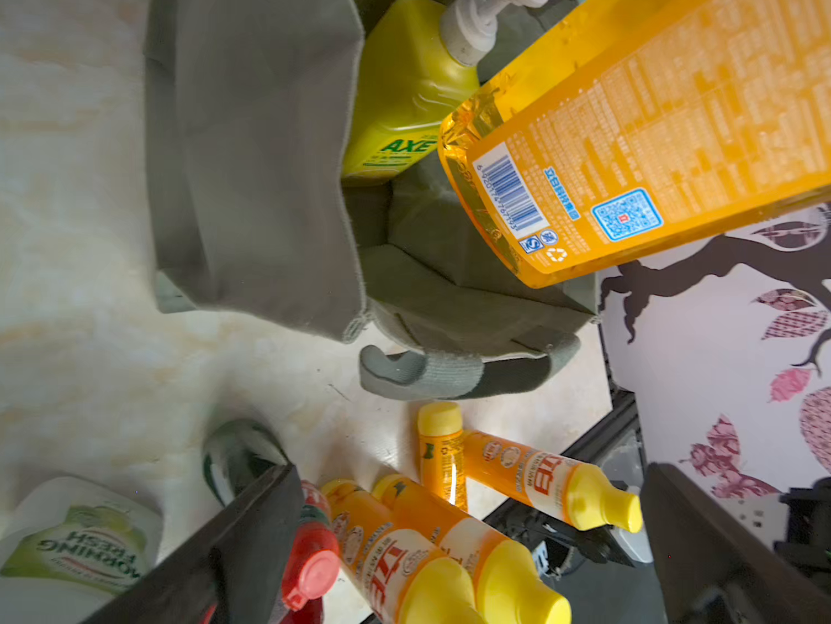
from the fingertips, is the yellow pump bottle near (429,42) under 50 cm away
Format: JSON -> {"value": true}
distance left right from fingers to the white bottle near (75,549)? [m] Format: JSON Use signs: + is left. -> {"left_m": 0.209}
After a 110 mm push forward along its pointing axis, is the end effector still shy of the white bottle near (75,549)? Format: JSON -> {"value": false}
